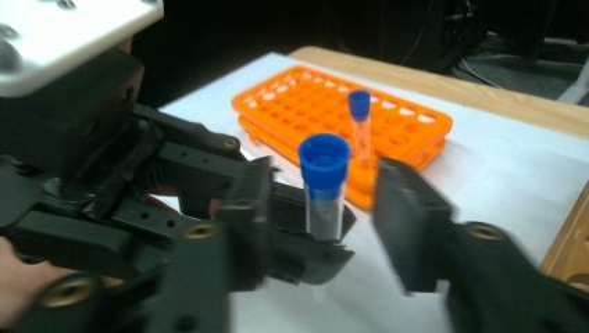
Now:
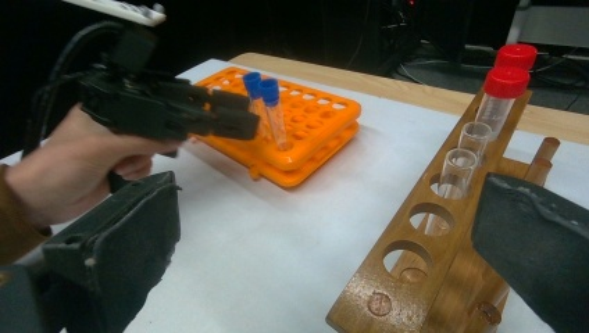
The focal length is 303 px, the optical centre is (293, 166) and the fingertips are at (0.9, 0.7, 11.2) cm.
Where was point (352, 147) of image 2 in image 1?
[435, 165]
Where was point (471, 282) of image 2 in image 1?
out of view
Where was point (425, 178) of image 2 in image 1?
[578, 236]
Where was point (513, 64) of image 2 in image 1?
out of view
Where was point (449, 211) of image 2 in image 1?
out of view
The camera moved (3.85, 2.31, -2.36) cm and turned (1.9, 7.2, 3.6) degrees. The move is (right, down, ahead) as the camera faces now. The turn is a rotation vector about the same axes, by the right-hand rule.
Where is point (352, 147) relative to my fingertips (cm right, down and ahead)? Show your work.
Same point in image 1: (435, 165)
Lens distortion: small
Without the rotation = (435, 165) rotated by (-1.9, -7.2, -3.6) degrees = (391, 168)
Shift in x = 391 - 352 = 39 px
Pixels from centre = 391 - 293 = 98 px
Depth = (focal length * move right - pixels from centre * move ahead) / shift = (303 * 3.85 - 98 * (-2.36)) / 39 = (1166.55 - (-231.28)) / 39 = 1397.83 / 39 = 35.8 cm
Right of the camera = (x - centre x) * depth / focal length = (352 - 293) * 35.8 / 303 = 7.0 cm
Down from the camera = (y - centre y) * depth / focal length = (147 - 166) * 35.8 / 303 = -2.2 cm
From the fingertips = (right, down, depth) - fingertips = (7.0, -2.2, 35.8) - (0.9, 0.7, 11.2) = (6.1, -2.9, 24.6) cm
Is that point where the fingertips would close? no
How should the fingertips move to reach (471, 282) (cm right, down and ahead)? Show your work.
Same point in image 1: out of view, so can't triangulate
Estimated depth ~ 20.0 cm
Right of the camera ~ 11.9 cm
Down from the camera ~ 7.8 cm
From the fingertips = (right, down, depth) - fingertips = (11.9, 7.8, 20.0) - (0.9, 0.7, 11.2) = (11.0, 7.1, 8.8) cm
Is that point where the fingertips would close? no
